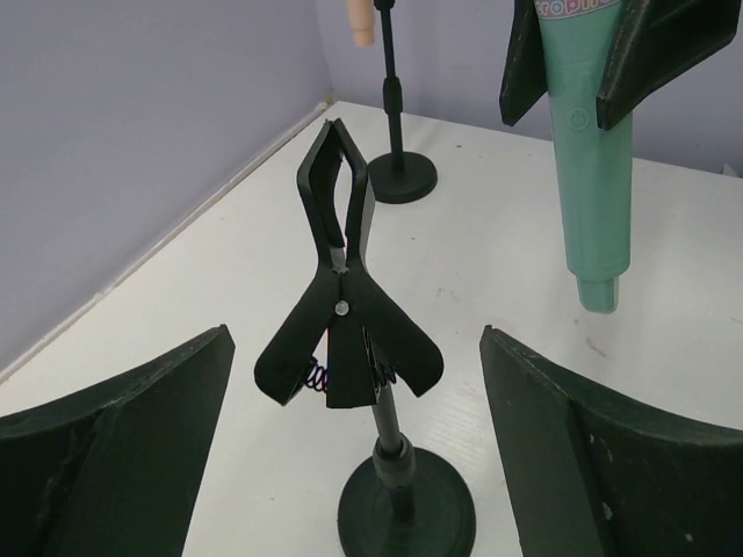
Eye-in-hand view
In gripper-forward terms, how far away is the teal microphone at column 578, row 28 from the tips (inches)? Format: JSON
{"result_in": 4.0}

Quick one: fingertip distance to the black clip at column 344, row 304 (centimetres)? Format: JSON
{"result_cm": 3.1}

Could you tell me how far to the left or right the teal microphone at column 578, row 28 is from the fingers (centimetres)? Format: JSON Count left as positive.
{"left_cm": -8.4}

